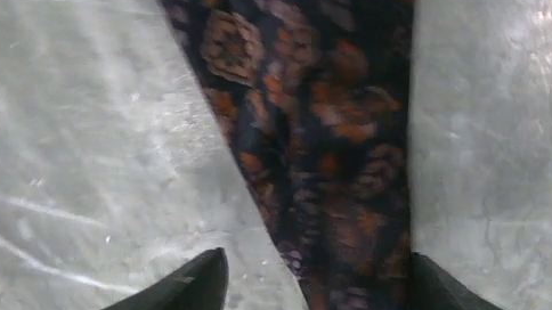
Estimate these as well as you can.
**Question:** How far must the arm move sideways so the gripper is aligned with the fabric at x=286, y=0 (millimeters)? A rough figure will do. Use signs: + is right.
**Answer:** -7

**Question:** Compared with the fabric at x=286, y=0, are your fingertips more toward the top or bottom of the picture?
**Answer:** bottom

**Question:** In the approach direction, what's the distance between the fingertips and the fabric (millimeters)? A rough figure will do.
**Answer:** 36

